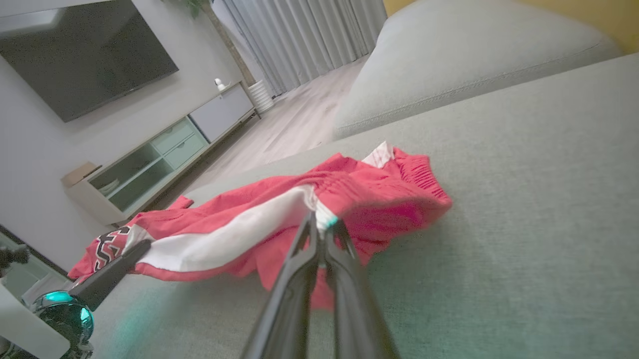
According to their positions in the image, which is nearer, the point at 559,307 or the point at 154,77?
the point at 559,307

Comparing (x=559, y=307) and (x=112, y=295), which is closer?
(x=559, y=307)

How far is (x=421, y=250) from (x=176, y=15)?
3616 mm

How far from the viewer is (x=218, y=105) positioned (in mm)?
2525

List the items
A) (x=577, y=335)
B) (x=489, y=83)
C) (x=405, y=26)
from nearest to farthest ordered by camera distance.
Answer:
(x=577, y=335) → (x=489, y=83) → (x=405, y=26)

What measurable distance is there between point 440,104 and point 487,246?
1.356 ft

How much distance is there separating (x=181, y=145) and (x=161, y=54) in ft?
3.417

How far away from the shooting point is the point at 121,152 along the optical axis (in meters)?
2.025

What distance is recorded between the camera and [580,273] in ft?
0.397

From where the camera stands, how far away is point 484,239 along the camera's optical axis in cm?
15.7

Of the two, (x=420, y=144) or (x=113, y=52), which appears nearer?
(x=420, y=144)

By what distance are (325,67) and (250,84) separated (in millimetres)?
1102

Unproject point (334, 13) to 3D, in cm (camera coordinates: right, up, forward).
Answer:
(18.1, 233.8, 304.2)

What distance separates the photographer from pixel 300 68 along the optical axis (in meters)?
3.604

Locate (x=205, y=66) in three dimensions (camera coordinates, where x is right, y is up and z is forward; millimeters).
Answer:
(-1352, 1583, 2875)

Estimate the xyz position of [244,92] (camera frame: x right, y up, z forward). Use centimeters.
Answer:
(-89.3, 127.1, 290.2)

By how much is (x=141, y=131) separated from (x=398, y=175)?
8.737 ft

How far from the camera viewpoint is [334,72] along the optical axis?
3305mm

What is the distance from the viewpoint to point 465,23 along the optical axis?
26.60 inches

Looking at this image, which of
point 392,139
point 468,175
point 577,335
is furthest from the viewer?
point 392,139

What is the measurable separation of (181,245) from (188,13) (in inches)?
143.53

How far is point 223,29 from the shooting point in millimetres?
2902

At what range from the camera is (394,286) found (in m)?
0.162
